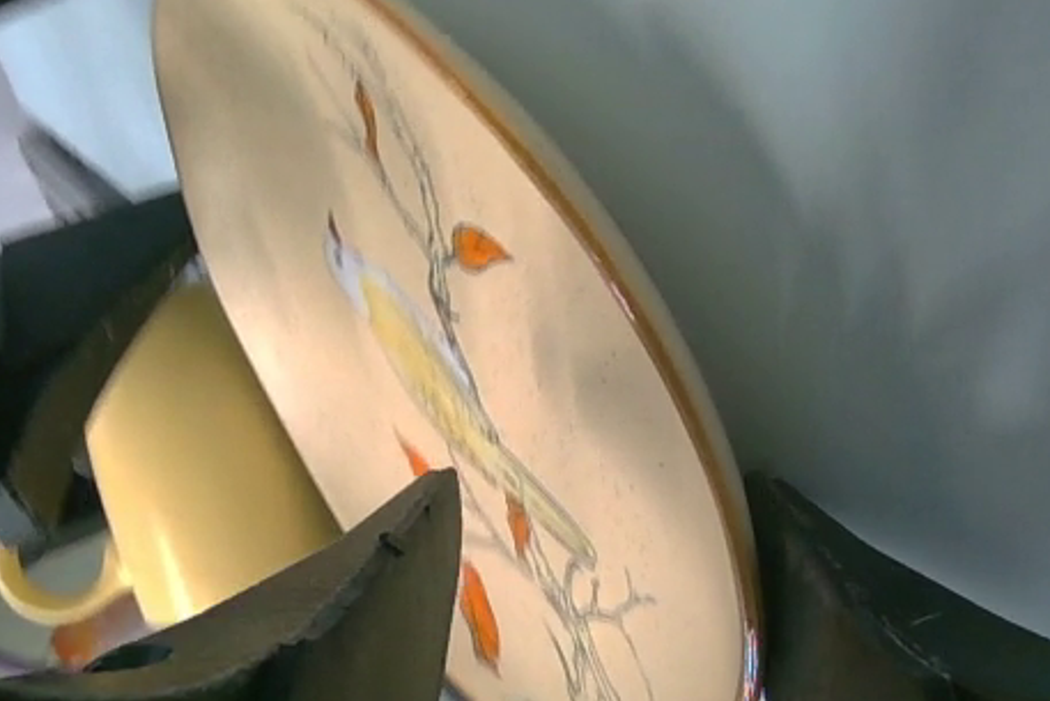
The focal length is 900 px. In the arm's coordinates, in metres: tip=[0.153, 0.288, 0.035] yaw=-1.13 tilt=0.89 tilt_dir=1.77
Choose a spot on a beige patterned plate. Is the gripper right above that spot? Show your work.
Beige patterned plate: pixel (442, 309)
Spot straight below the gripper: (589, 484)
Offset right in the picture ≈ -0.038 m
Offset up in the picture ≈ 0.016 m
Picture right, in the arm's axes = (cos(yaw), sin(yaw)) = (cos(-1.13), sin(-1.13)) = (0.427, -0.904)
Picture up, in the arm's axes = (-sin(yaw), cos(yaw)) = (0.904, 0.427)
Move = offset right × picture right + offset up × picture up = -0.038 × (0.427, -0.904) + 0.016 × (0.904, 0.427) = (-0.002, 0.041) m
New position = tip + move = (0.153, 0.288) + (-0.002, 0.041) = (0.151, 0.329) m
Distance to move = √((-0.002)² + 0.041²) = 0.041 m
Lined up (within 0.02 m)? 0.041 ≥ 0.02, so no
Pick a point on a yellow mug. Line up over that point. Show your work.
Yellow mug: pixel (212, 499)
Spot straight below the gripper: (589, 484)
Offset right in the picture ≈ -0.129 m
Offset up in the picture ≈ -0.085 m
Picture right, in the arm's axes = (cos(yaw), sin(yaw)) = (cos(-1.13), sin(-1.13)) = (0.427, -0.904)
Picture up, in the arm's axes = (-sin(yaw), cos(yaw)) = (0.904, 0.427)
Move = offset right × picture right + offset up × picture up = -0.129 × (0.427, -0.904) + (-0.085) × (0.904, 0.427) = (-0.132, 0.080) m
New position = tip + move = (0.153, 0.288) + (-0.132, 0.080) = (0.021, 0.368) m
Distance to move = √((-0.132)² + 0.080²) = 0.154 m
Lined up before the move (within 0.02 m)? 0.154 ≥ 0.02, so no
